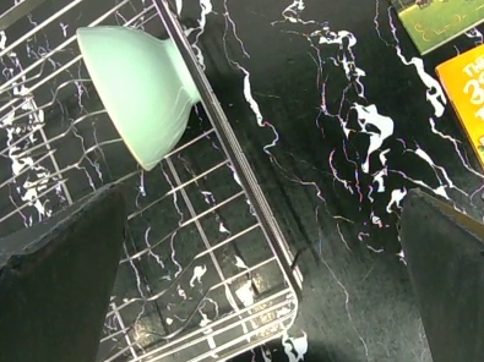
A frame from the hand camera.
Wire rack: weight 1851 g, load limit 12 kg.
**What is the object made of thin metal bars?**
A wire rack

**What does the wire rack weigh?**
The wire rack weighs 1851 g.

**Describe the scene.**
A pale green bowl rests on its side in a metal wire rack on a black surface with white marbling. Part of a green item and an orange item with white lettering show at the right edge. Dark gripper fingers reach in from both sides.

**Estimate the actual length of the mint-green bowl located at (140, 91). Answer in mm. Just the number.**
98

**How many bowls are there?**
There is one bowl.

